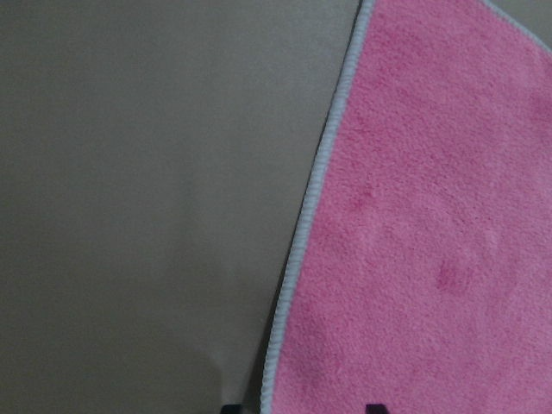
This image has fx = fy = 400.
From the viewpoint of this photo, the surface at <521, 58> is 23 centimetres away.
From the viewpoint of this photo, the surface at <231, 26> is 17 centimetres away.
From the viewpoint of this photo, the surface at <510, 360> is 22 centimetres away.
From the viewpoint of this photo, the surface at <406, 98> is 20 centimetres away.
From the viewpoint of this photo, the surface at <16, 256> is 14 centimetres away.
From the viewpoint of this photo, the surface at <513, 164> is 22 centimetres away.
